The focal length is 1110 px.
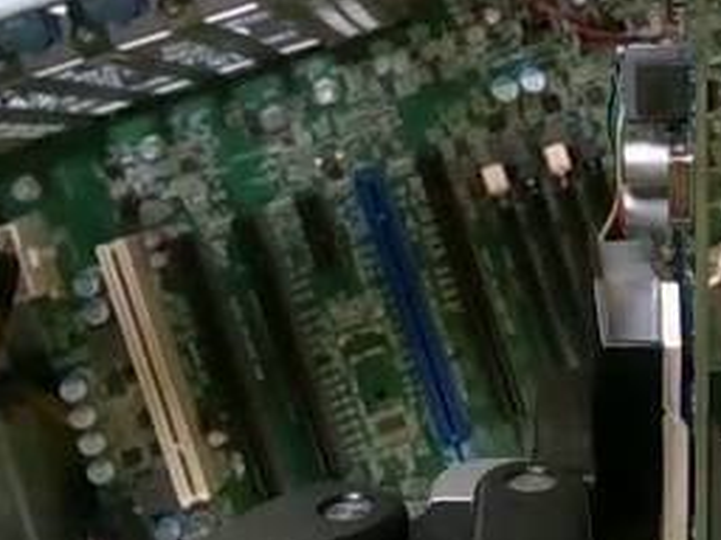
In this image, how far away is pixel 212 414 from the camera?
1.241 ft

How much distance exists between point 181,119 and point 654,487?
26.4 centimetres

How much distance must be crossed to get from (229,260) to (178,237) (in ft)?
0.058

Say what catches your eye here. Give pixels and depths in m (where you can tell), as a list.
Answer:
- gpu (654, 139)
- motherboard (308, 195): 0.369 m

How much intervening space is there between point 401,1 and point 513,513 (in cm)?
24.0

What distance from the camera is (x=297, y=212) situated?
37.0cm

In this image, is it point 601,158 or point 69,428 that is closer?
point 601,158

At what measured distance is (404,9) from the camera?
1.105ft

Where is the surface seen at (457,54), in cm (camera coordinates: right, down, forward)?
(3.2, -7.1, 35.9)

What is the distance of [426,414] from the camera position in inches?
14.67

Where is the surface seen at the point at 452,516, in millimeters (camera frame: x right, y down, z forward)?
(10, 25, 117)

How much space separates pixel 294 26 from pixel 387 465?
15.2 cm

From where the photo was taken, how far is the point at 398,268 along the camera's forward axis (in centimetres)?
35.8

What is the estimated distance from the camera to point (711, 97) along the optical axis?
0.348 m

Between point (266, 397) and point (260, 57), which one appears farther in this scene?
point (266, 397)

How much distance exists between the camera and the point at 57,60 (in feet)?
0.865

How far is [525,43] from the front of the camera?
35.6cm
